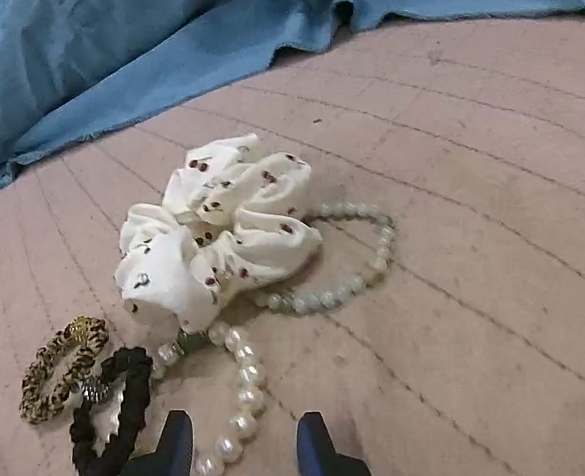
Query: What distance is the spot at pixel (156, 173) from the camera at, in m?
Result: ~0.255 m.
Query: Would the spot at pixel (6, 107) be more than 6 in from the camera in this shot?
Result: Yes.
